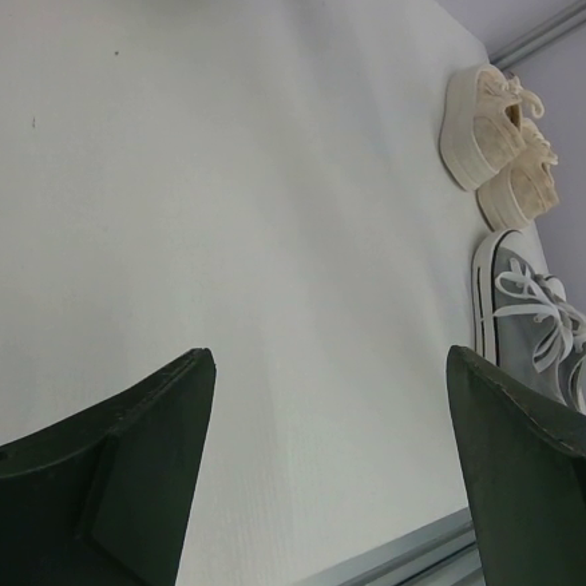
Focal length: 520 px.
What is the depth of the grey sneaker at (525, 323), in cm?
59.1
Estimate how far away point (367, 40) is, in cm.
59.7
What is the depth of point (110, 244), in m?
0.295
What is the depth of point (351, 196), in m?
0.483
